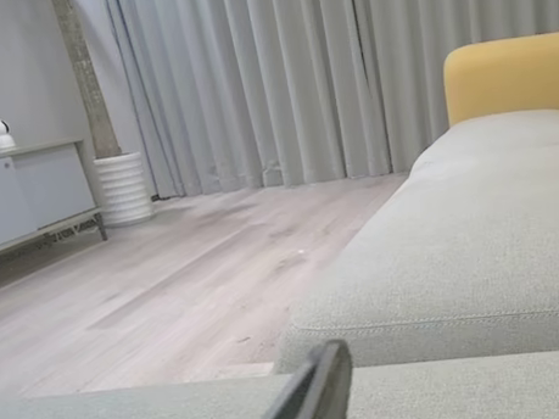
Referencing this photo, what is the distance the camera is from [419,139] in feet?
12.471

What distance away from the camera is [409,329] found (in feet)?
2.100

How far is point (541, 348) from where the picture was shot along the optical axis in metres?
0.576

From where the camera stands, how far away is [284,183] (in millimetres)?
4170

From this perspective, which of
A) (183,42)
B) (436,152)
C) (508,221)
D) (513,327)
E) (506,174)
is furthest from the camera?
(183,42)

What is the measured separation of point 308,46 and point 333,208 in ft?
4.086

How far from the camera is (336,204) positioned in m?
3.232

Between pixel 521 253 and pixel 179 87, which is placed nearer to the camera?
pixel 521 253

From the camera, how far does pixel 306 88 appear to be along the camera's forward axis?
13.022 ft

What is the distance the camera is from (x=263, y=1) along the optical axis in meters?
3.942

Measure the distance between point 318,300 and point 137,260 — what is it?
7.075 ft

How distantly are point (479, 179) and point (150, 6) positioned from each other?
135.16 inches

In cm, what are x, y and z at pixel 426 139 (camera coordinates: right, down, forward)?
(90.4, -45.3, 378.5)

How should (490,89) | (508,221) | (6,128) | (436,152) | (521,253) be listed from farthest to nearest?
1. (6,128)
2. (490,89)
3. (436,152)
4. (508,221)
5. (521,253)

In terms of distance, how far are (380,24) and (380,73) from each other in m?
0.270

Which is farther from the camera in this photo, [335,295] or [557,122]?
[557,122]

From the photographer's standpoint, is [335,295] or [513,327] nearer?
[513,327]

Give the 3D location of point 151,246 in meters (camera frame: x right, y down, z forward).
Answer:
(-0.554, 0.180, 3.010)

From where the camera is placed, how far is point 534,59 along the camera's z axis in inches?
103.57

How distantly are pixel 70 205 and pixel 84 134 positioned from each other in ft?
2.373

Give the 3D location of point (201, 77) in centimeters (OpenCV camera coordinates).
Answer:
(-44.1, -80.2, 420.2)

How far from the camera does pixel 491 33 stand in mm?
3514

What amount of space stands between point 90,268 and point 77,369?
1150mm
